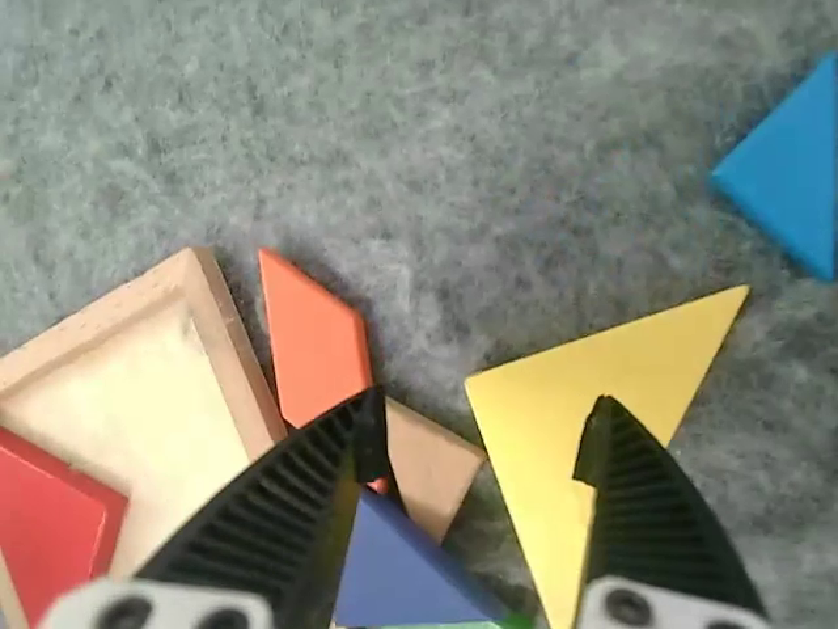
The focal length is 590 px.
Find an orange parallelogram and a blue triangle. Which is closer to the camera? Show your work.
Orange parallelogram: pixel (312, 341), depth ≈ 16.5 cm
Blue triangle: pixel (792, 172), depth ≈ 12.7 cm
Depths: 12.7 < 16.5
Closer: blue triangle
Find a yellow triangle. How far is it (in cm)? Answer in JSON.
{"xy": [576, 380], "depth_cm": 14.6}
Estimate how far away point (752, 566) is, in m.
0.14
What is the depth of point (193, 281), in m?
0.18
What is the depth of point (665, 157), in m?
0.14
